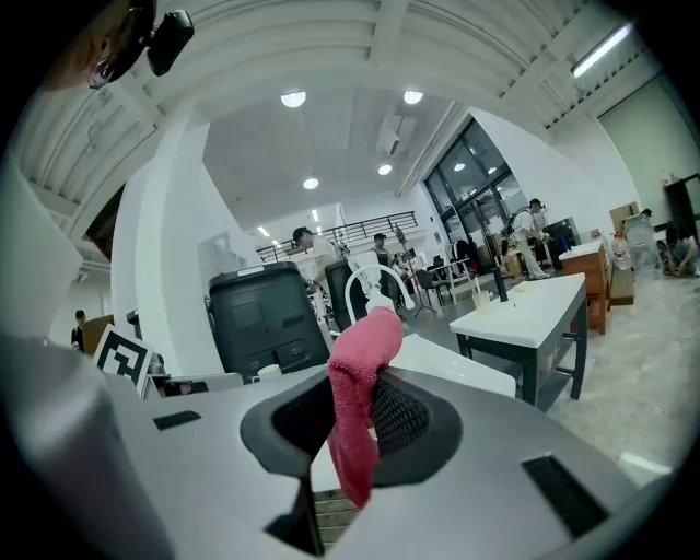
Distance from the spot at (348, 190) to the cloth near (359, 405)? Tell me briefly.
Answer: approx 729 cm
Could you check which is nearer to the camera, the cloth near (359, 405) or the spot at (345, 158)? Answer in a sentence.
Answer: The cloth near (359, 405) is the nearer one.
Depth-wise, the spot at (270, 177) or the spot at (311, 139): which comes first? Answer in a sentence.
Answer: The spot at (311, 139) is nearer.
What is the distance between the camera and the spot at (435, 229)? Answer in a sentence.
Answer: It's roughly 602 cm from the lens.
How far into the scene is the spot at (339, 229), counting from the camera? Answer in a sentence.
Answer: The camera is 630 cm from the spot at (339, 229).
